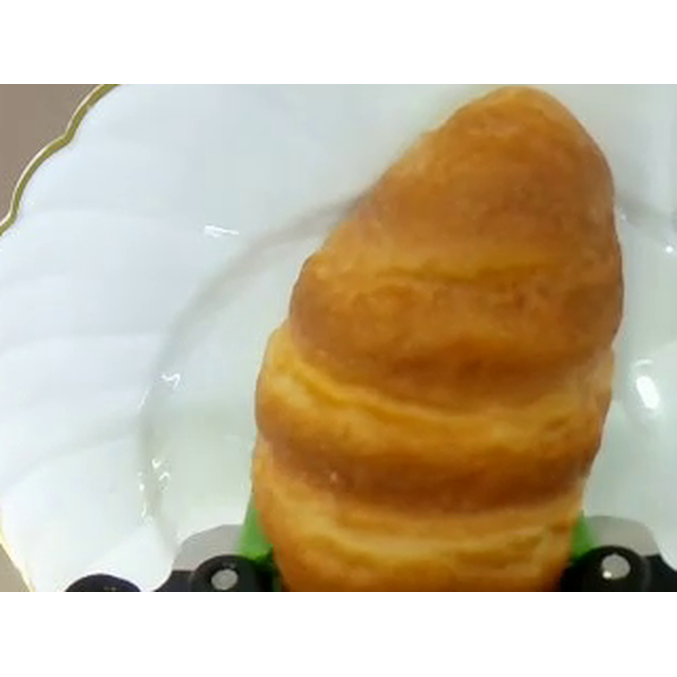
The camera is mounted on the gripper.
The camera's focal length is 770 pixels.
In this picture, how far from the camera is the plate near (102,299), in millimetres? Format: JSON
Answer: {"answer_mm": 139}
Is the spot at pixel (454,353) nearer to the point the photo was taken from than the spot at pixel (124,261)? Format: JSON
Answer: {"answer": true}
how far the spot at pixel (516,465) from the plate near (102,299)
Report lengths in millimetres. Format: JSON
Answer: {"answer_mm": 81}
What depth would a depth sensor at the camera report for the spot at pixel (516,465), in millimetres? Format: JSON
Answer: {"answer_mm": 105}
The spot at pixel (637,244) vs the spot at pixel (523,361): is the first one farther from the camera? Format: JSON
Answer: {"answer": true}
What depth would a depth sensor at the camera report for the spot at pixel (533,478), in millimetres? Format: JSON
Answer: {"answer_mm": 106}
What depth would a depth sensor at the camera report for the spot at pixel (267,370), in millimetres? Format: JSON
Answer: {"answer_mm": 122}
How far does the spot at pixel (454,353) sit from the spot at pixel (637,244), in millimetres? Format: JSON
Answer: {"answer_mm": 46}
